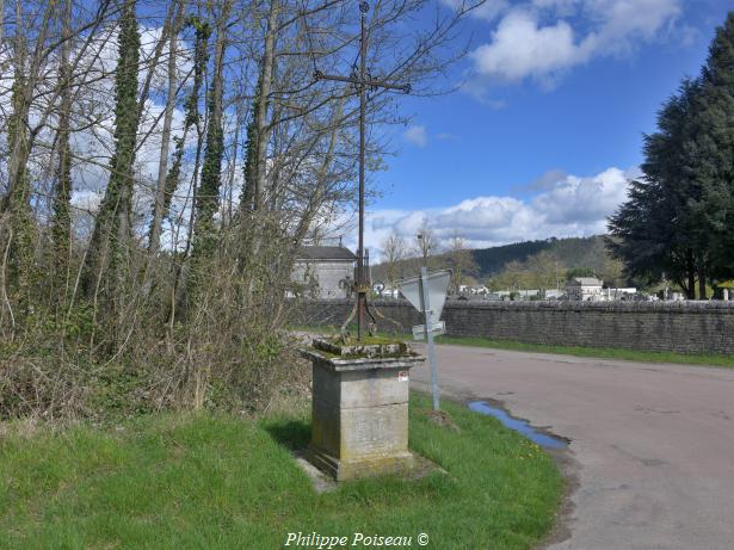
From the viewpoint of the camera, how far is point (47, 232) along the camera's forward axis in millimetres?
8325

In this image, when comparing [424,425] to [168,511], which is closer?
[168,511]

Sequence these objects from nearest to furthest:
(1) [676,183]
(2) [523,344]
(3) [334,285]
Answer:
(2) [523,344] < (1) [676,183] < (3) [334,285]

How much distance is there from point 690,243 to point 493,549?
106 feet

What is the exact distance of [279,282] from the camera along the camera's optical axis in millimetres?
9093

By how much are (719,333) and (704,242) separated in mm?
15013

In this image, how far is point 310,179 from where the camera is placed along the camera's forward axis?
46.1ft

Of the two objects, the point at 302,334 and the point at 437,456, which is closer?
the point at 437,456

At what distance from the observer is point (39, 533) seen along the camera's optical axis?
4.73 metres

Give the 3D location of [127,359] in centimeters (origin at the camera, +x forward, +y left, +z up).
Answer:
(836, 302, -107)

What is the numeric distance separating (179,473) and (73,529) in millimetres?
1110

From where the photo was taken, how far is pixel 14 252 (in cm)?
828

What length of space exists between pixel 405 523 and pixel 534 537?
3.45 ft

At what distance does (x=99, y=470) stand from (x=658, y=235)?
114 feet

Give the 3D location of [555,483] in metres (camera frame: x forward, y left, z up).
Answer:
(7.00, -1.97, -2.18)

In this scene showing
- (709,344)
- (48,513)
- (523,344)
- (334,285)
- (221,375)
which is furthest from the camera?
(334,285)

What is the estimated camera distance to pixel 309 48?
41.6 feet

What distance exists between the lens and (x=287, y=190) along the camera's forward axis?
44.0 feet

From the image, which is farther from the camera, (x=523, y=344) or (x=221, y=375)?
(x=523, y=344)

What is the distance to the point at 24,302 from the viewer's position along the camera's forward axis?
7.93 metres

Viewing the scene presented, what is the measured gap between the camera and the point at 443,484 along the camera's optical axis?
604cm

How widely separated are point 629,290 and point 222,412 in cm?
6436

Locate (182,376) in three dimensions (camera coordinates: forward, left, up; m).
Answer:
(7.90, 2.20, -1.21)
